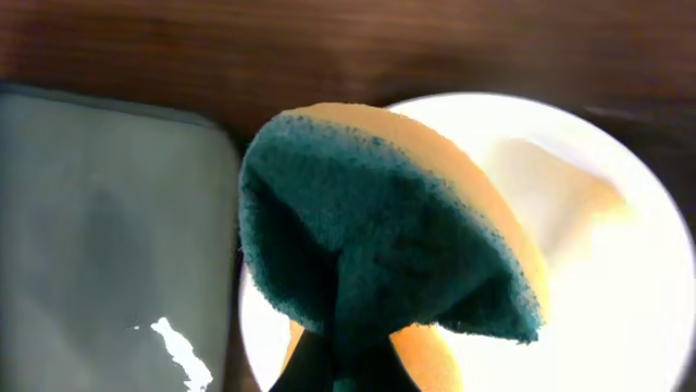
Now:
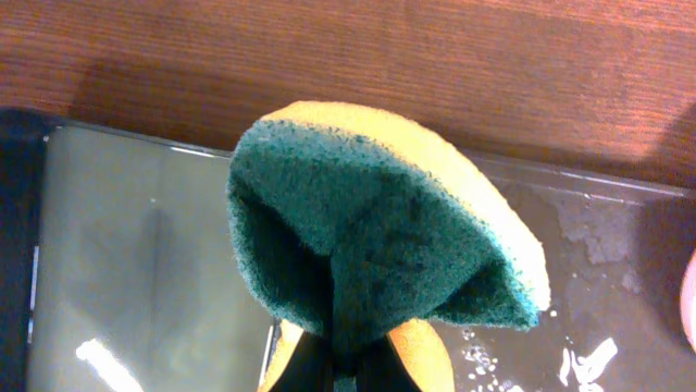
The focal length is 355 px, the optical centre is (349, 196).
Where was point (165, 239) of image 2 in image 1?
[113, 223]
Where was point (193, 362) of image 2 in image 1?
[152, 372]
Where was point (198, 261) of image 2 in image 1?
[150, 251]
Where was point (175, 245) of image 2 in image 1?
[124, 231]
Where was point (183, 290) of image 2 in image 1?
[136, 285]
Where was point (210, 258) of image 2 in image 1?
[163, 248]
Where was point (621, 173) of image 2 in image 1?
out of view
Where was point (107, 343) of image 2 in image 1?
[63, 344]
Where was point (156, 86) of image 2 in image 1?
[92, 38]
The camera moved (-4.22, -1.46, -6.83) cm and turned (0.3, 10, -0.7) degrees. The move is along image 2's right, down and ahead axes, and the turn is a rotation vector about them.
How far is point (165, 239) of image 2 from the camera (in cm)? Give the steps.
In image 1: (113, 223)
Lens distortion: small
Corrected for the turn = (113, 223) rotated by (-0.3, -10, 0.7) degrees = (10, 225)
Shift in x = 10 − 165 = -155 px
Pixels from centre = 10 − 349 = -339 px
Depth = (focal length × move right − pixels from centre × move ahead) ÷ shift = (355 × (-4.22) − (-339) × (-6.83)) ÷ (-155) = (-1498.1 − 2315.37) ÷ (-155) = -3813.47 ÷ (-155) = 24.6 cm
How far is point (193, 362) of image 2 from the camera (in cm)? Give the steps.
In image 1: (152, 372)
Lens distortion: small
Corrected for the turn = (152, 372) rotated by (-0.3, -10, 0.7) degrees = (58, 394)
Shift in x = 58 − 193 = -135 px
Pixels from centre = 58 − 349 = -291 px
Depth = (focal length × move right − pixels from centre × move ahead) ÷ shift = (355 × (-4.22) − (-291) × (-6.83)) ÷ (-135) = (-1498.1 − 1987.53) ÷ (-135) = -3485.63 ÷ (-135) = 25.8 cm
